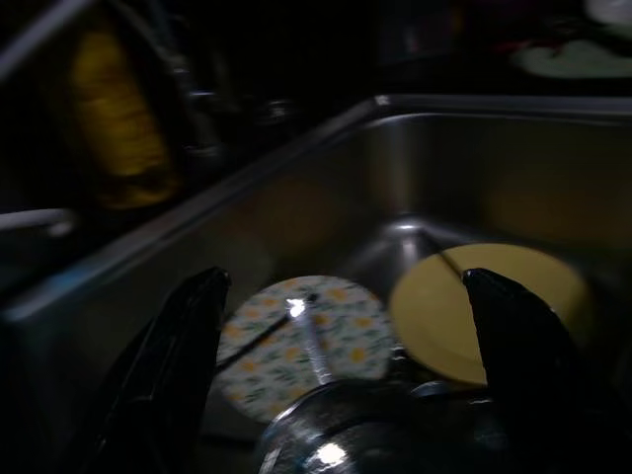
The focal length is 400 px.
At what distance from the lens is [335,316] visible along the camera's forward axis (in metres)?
0.443

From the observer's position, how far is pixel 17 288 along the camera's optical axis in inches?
12.75

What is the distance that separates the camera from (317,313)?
0.450 m

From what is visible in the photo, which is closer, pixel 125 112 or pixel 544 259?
pixel 125 112

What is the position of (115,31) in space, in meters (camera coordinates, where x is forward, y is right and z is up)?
(0.343, -0.176, 0.173)

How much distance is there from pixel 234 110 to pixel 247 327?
0.237 metres

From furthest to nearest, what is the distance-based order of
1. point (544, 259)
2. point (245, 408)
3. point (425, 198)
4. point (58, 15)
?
point (425, 198), point (544, 259), point (245, 408), point (58, 15)

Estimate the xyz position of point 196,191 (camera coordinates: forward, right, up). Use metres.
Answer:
(0.422, -0.130, 0.043)

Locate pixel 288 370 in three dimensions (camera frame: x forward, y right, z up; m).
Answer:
(0.400, -0.030, -0.139)

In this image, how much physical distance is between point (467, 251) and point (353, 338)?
198mm

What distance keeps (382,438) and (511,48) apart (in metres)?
0.492

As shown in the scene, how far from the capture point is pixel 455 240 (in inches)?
21.22

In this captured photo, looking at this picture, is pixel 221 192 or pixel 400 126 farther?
pixel 400 126

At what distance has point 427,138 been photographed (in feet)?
1.673

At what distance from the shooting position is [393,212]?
22.48 inches

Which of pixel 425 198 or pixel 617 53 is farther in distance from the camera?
pixel 425 198

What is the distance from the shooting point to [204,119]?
441mm

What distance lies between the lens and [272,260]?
484 millimetres

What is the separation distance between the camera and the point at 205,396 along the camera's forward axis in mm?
87

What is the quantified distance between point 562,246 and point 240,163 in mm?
382

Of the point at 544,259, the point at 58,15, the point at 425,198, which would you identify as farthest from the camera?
the point at 425,198

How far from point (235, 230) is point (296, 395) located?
0.182 m

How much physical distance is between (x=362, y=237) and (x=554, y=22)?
14.60 inches
